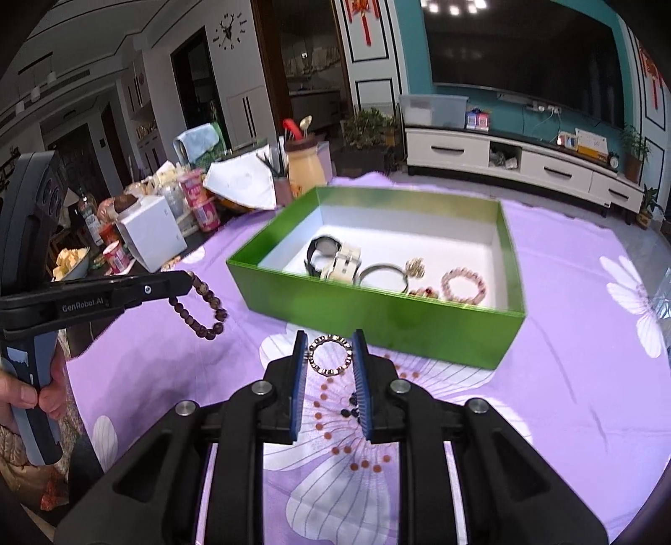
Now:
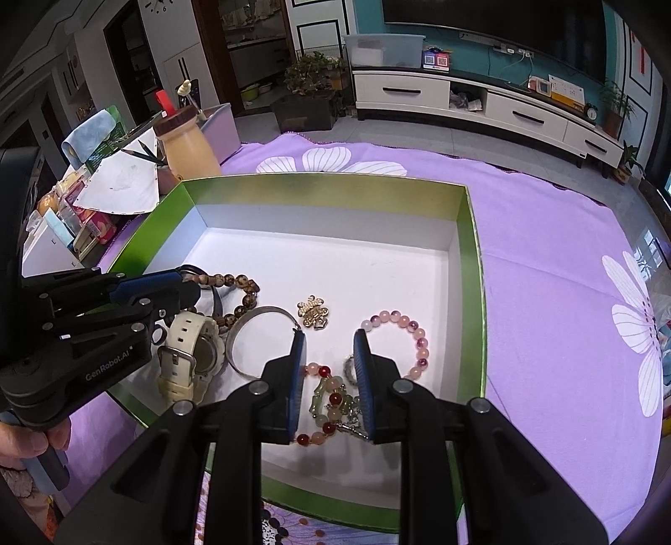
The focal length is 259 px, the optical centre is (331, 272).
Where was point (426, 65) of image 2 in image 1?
[469, 125]
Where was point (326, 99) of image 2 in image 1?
[381, 154]
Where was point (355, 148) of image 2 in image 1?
[423, 188]
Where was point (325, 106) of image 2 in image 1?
[380, 160]
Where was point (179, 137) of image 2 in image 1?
[303, 158]
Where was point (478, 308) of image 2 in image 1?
[509, 244]
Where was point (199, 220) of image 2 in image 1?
[320, 217]
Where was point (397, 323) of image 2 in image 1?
[465, 275]
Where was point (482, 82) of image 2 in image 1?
[517, 140]
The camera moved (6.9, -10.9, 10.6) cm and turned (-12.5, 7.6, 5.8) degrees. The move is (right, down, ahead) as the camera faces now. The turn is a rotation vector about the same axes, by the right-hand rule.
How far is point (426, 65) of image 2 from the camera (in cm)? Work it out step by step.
Match in image 1: (469, 125)
Lens distortion: too large to triangulate
Depth by eye ≈ 111.9 cm
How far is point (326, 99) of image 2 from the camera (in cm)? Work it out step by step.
Match in image 1: (381, 154)
Lens distortion: too large to triangulate
Depth by eye ≈ 132.5 cm
